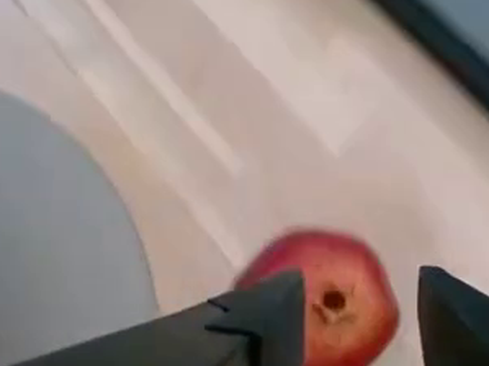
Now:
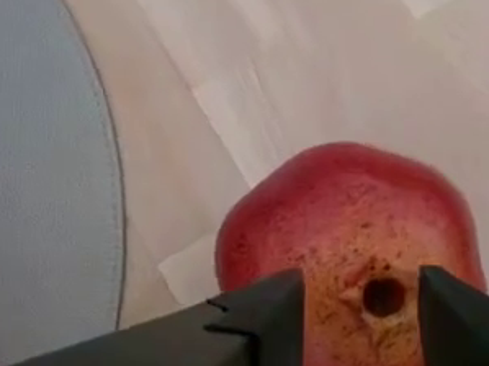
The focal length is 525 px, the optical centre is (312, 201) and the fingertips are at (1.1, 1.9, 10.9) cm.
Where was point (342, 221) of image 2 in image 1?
[308, 264]
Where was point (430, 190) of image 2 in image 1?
[357, 249]
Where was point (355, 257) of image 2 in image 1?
[316, 282]
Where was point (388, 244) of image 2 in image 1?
[334, 275]
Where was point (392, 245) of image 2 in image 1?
[337, 274]
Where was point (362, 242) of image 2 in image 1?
[318, 274]
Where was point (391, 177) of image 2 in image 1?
[331, 241]
